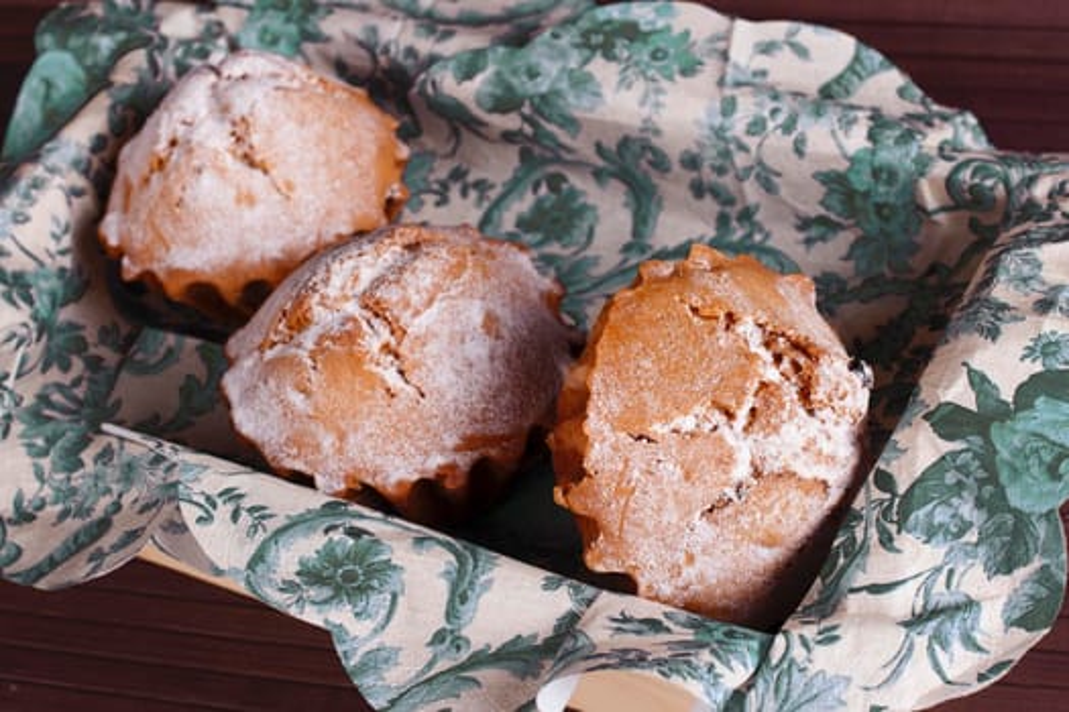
I'd like to know the width of the golden brown muffin near (709,438). Measure in centimetres. No need to be exact. 8 centimetres
